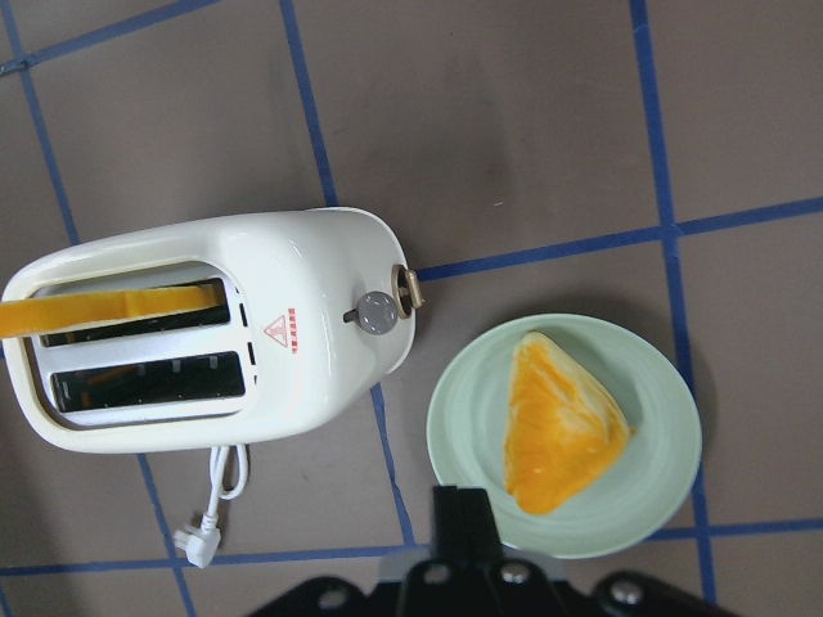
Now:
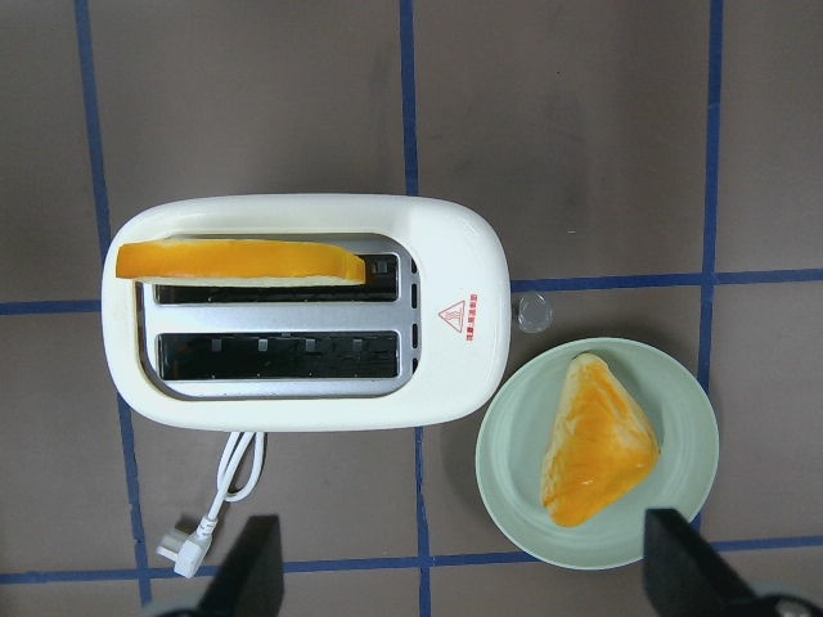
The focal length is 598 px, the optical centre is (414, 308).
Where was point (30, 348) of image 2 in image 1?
hidden
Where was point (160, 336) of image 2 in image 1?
[54, 375]
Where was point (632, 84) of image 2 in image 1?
[535, 27]
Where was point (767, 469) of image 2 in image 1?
[780, 442]
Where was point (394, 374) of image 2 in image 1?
[242, 391]
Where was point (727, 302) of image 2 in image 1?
[697, 254]
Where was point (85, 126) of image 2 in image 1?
[50, 182]
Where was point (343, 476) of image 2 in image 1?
[321, 471]
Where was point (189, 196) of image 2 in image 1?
[140, 228]
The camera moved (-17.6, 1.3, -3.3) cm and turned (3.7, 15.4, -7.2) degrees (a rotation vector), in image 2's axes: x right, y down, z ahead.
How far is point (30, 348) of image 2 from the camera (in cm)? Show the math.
Same point in image 1: hidden, so can't triangulate
Depth ~ 48.6 cm
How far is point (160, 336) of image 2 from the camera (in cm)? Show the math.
Same point in image 1: (54, 375)
Lens distortion: small
Without the rotation = (54, 375) rotated by (-3.7, -15.4, 7.2) degrees = (-230, 367)
Shift in x = -230 - 160 = -390 px
Pixels from centre = -230 - 414 = -644 px
Depth = (focal length * move right - pixels from centre * move ahead) / shift = (598 * (-17.6) - (-644) * (-3.3)) / (-390) = (-10524.8 - 2125.2) / (-390) = -12650 / (-390) = 32.4 cm
